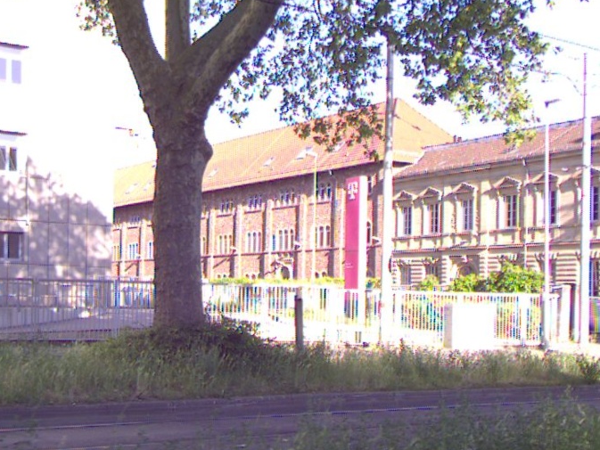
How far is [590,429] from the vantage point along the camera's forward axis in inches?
245

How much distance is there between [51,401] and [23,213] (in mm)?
38258

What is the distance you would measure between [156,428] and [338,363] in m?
5.83

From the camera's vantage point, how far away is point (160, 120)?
14584 mm

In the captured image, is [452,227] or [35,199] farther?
[452,227]

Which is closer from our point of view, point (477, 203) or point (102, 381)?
point (102, 381)

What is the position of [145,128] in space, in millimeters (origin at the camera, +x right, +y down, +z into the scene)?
(-2641, -1568, 14818)

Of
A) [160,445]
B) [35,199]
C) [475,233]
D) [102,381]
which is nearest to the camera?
[160,445]

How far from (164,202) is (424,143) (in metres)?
56.1

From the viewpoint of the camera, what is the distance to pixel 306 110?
23.0 m

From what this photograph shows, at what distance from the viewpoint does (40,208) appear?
4745 centimetres

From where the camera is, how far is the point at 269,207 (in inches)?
3020

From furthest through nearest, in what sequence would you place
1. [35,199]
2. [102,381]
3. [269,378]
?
[35,199] → [269,378] → [102,381]

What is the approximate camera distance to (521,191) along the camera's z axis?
56.8 meters

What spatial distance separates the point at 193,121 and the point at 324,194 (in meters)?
56.6

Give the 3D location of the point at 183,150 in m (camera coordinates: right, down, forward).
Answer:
(-1.99, -1.21, 14.71)

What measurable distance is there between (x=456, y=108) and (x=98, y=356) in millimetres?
11623

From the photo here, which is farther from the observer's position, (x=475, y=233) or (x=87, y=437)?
(x=475, y=233)

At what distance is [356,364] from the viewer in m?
14.6

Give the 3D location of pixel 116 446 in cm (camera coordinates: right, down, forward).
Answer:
(-181, 210, 837)

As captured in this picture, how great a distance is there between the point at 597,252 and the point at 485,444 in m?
49.0

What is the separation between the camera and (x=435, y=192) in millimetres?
62240

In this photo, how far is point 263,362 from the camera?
564 inches
